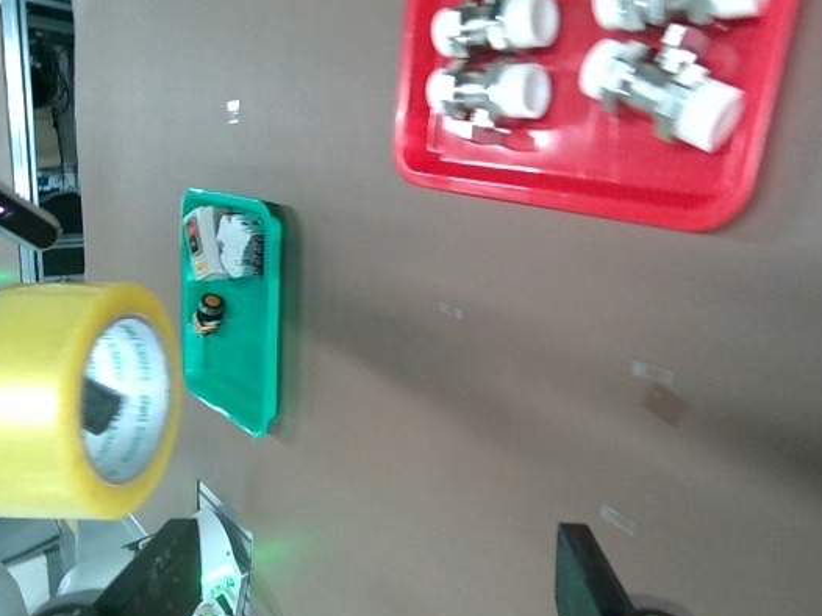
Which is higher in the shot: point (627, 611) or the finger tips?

the finger tips

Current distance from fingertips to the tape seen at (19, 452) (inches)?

6.7in

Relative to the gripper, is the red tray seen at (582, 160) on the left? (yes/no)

no

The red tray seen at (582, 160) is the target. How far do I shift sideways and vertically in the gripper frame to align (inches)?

right 5.5in / up 5.7in

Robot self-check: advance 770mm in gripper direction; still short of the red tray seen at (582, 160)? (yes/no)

no

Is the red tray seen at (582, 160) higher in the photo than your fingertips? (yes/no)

yes

